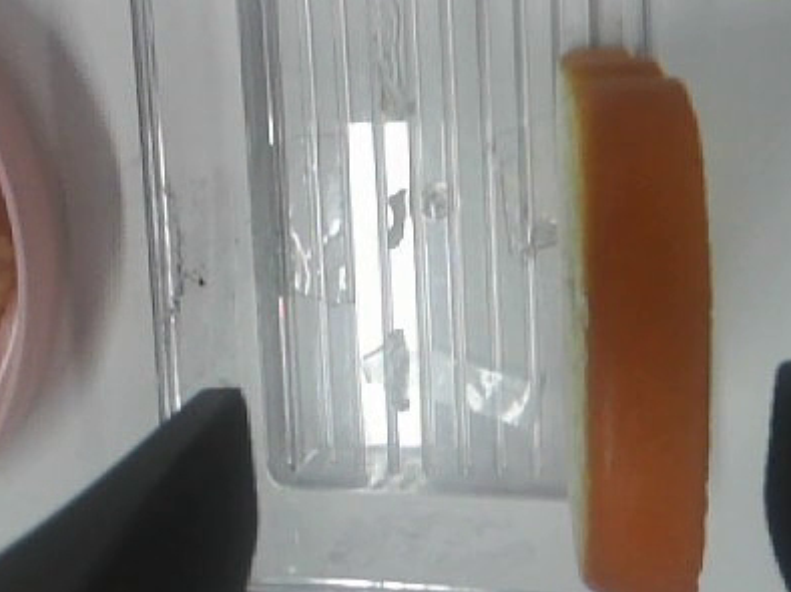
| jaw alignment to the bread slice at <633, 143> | Right by 2.3 centimetres, then up by 2.2 centimetres. |
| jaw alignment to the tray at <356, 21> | Left by 3.7 centimetres, then up by 1.1 centimetres. |
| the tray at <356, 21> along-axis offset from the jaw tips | 20.1 centimetres. |
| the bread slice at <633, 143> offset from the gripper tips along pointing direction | 4.8 centimetres. |
